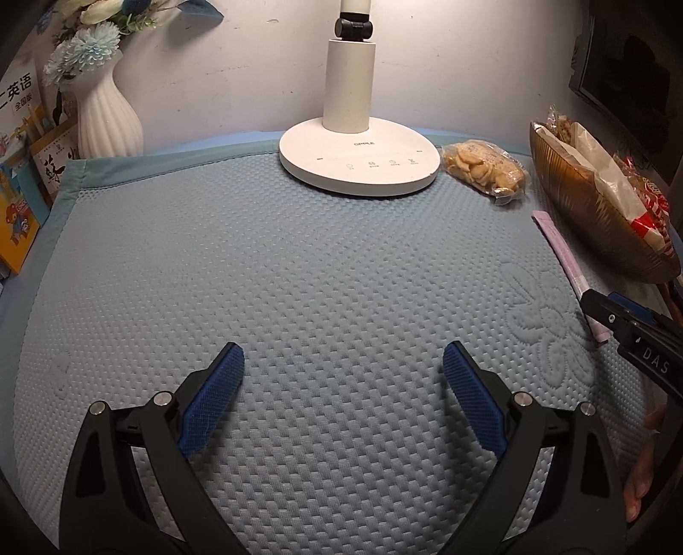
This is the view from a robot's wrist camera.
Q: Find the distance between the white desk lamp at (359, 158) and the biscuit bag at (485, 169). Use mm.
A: 117 millimeters
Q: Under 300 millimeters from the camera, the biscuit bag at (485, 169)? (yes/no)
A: yes
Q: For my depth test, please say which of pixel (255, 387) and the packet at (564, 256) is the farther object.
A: the packet at (564, 256)
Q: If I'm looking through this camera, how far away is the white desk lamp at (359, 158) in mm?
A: 210 millimeters
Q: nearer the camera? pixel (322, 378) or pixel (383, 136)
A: pixel (322, 378)
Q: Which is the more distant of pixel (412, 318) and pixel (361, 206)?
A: pixel (361, 206)
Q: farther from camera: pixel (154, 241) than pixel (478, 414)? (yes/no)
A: yes
